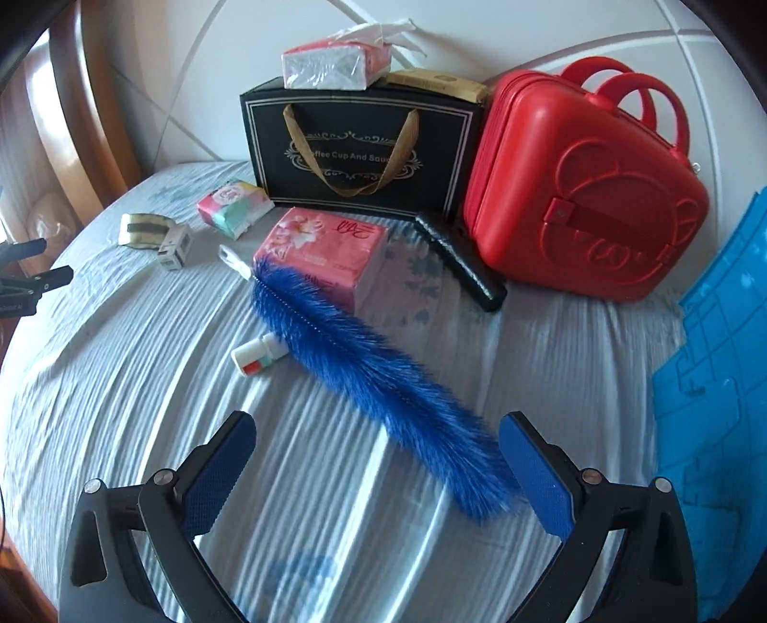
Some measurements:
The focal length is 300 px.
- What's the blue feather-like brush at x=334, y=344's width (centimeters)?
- ~6.0 cm.
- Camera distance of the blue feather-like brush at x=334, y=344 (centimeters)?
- ~25.2 cm.
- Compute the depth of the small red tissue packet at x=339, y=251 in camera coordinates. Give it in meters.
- ~0.274 m.
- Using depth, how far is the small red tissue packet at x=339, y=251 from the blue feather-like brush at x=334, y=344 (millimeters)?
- ~90 mm.
